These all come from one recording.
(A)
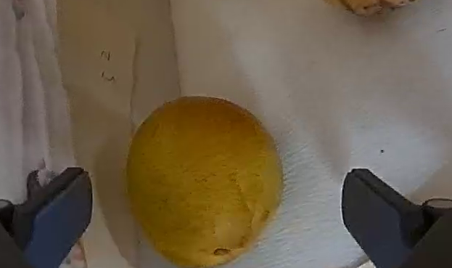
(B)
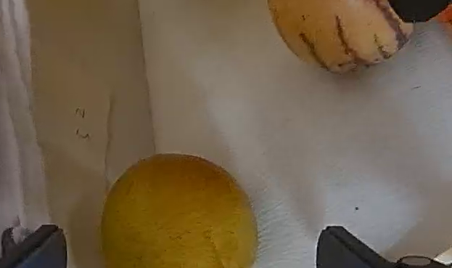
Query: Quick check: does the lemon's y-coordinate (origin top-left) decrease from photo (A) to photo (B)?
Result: No
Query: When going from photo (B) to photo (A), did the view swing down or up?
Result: Down
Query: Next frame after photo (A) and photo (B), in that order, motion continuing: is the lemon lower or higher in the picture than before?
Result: Lower
